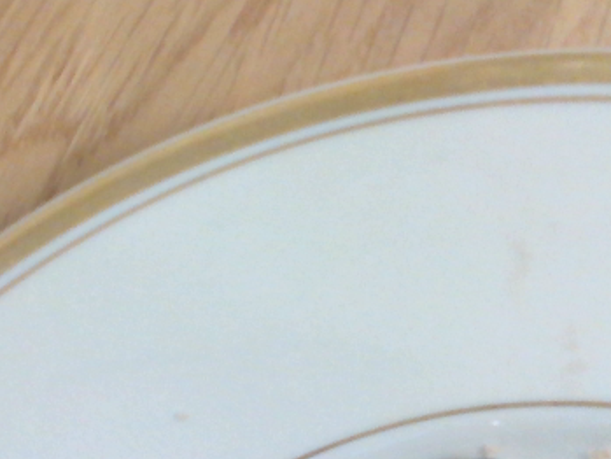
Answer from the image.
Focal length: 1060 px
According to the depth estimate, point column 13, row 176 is 166 mm from the camera.
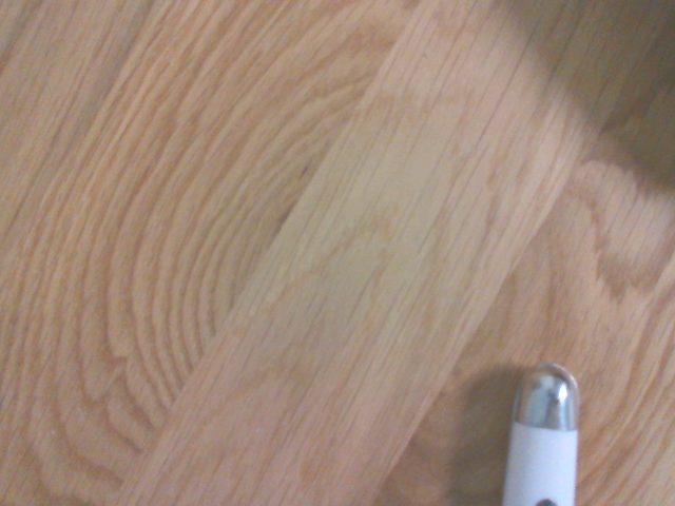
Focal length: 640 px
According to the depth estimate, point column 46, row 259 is 145 mm from the camera.
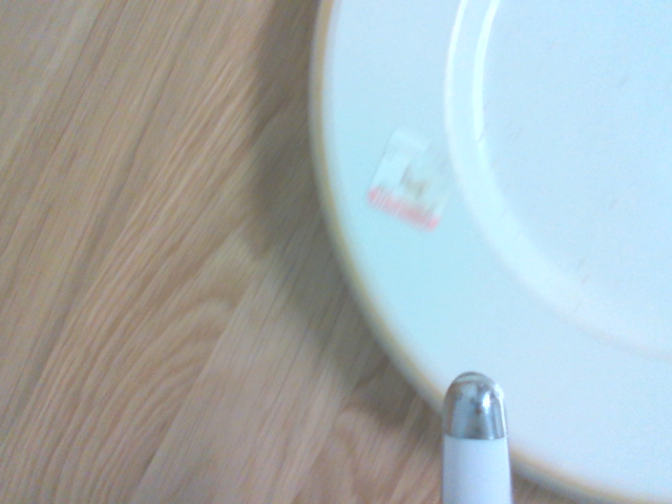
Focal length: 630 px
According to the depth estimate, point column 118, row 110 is 233 mm from the camera.
